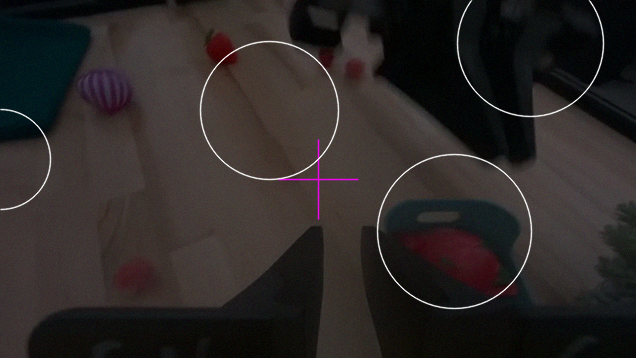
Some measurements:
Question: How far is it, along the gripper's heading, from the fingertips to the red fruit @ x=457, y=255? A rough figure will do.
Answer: 10 cm

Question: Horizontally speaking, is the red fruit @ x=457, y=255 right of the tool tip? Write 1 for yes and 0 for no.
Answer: 1

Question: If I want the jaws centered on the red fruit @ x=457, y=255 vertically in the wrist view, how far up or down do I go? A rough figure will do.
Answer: Down by 7 cm

